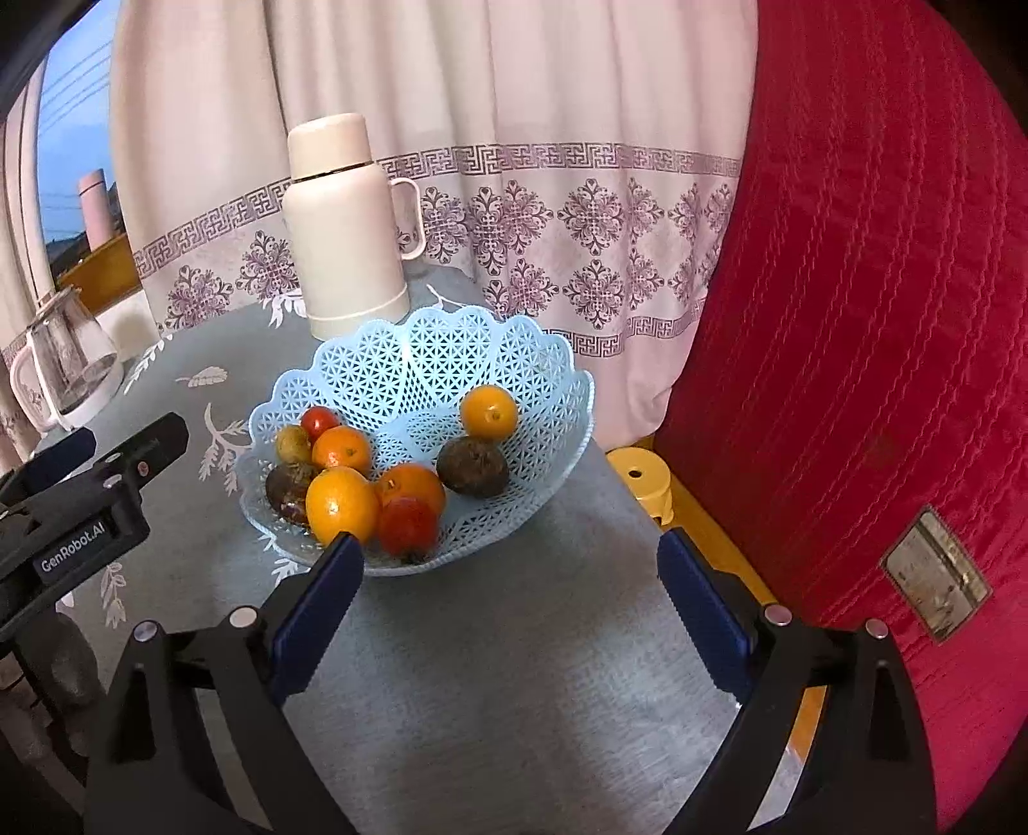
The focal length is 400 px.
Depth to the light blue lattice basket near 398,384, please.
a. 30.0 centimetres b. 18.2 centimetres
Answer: a. 30.0 centimetres
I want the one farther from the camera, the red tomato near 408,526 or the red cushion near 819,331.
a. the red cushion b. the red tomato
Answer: a. the red cushion
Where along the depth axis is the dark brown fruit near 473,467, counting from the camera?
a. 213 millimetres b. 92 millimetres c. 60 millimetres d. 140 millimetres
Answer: a. 213 millimetres
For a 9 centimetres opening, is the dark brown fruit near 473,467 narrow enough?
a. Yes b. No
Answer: a. Yes
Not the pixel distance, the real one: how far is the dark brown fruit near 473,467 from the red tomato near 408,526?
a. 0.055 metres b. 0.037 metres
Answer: a. 0.055 metres
